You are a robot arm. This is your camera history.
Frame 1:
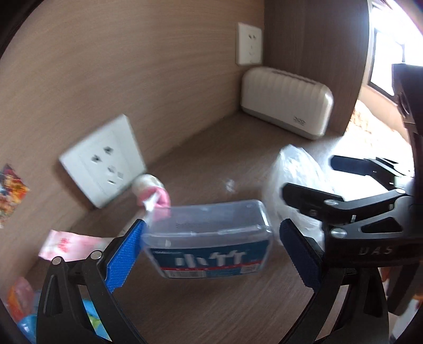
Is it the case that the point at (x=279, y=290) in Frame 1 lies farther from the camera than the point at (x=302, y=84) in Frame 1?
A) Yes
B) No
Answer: B
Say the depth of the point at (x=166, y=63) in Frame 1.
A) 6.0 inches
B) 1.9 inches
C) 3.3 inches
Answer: A
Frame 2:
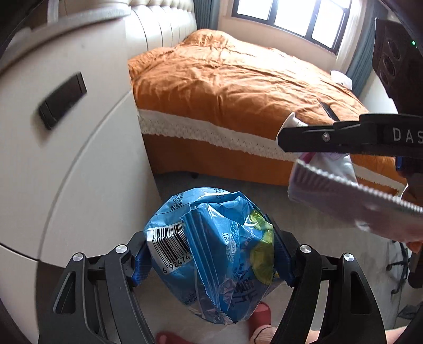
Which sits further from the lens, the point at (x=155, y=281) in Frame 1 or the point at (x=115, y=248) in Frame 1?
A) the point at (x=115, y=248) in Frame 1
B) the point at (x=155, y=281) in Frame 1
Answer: B
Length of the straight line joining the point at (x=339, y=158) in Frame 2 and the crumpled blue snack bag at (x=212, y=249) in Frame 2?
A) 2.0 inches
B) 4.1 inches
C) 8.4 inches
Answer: B
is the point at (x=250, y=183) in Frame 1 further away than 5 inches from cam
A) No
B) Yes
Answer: B
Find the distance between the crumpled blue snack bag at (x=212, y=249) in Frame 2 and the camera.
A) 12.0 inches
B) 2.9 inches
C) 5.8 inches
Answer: B
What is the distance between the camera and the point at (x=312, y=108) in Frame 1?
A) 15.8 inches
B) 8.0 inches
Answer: B
